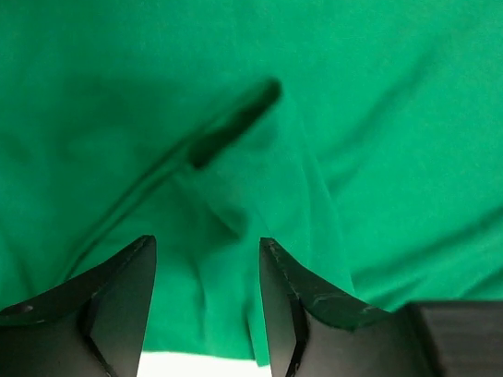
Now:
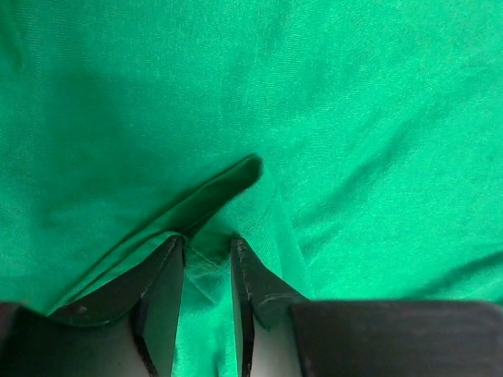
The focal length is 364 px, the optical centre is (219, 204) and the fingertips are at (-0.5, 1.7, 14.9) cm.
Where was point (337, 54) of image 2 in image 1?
out of view
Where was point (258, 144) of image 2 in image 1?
[276, 62]
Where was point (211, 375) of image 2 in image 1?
[242, 326]
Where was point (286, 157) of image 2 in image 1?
[306, 78]
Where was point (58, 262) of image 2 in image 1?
[80, 202]
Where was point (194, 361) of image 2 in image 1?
[222, 311]
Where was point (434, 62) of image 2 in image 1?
out of view
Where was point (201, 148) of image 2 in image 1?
[217, 69]
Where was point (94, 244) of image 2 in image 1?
[114, 181]
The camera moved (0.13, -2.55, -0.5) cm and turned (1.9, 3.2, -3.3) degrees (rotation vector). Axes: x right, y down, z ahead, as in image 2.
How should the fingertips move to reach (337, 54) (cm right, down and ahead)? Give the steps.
Match in image 1: out of view, so can't triangulate
Depth by eye ≈ 14.3 cm
Right of the camera = (x − centre x) × depth ÷ focal length = (337 − 219) × 14.3 ÷ 364 = 4.6 cm
Down from the camera = (y − centre y) × depth ÷ focal length = (54 − 204) × 14.3 ÷ 364 = -5.9 cm
Offset = (right, down, depth) − fingertips = (4.6, -5.9, 14.3) − (-0.5, 1.7, 14.9) = (5.1, -7.6, -0.6) cm
Would closing now pinch that exact spot? no
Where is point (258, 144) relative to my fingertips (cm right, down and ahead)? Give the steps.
Match in image 1: (276, 62)
Lens distortion: small
With the camera's turn undone = (276, 62) rotated by (-1.9, -3.2, 3.3) degrees = (262, 80)
Shift in y = 80 − 144 = -64 px
Pixels from centre = 80 − 204 = -124 px
Depth = (focal length × move down − pixels from centre × move ahead) ÷ shift = (364 × (-2.55) − (-124) × (-0.5)) ÷ (-64) = (-928.2 − 62) ÷ (-64) = -990.2 ÷ (-64) = 15.5 cm
Right of the camera = (x − centre x) × depth ÷ focal length = (258 − 219) × 15.5 ÷ 364 = 1.7 cm
Down from the camera = (y − centre y) × depth ÷ focal length = (144 − 204) × 15.5 ÷ 364 = -2.6 cm
Offset = (right, down, depth) − fingertips = (1.7, -2.6, 15.5) − (-0.5, 1.7, 14.9) = (2.2, -4.3, 0.6) cm
Would closing now pinch that exact spot? no
